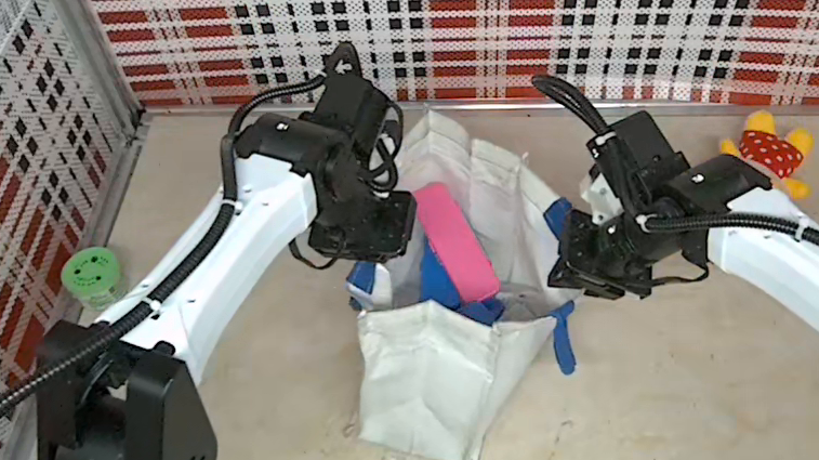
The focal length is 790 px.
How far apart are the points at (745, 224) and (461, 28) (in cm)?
69.3
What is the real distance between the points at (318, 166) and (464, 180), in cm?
35.0
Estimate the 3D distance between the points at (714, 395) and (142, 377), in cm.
72.3
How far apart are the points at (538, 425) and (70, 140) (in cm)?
76.2
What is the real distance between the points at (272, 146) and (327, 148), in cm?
4.2
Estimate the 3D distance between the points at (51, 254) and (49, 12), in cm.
32.7
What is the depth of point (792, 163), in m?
1.103
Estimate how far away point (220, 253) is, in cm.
53.4
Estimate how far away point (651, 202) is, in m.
0.652
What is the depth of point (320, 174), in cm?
61.6
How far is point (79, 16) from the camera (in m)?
1.093
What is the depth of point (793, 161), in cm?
110.4
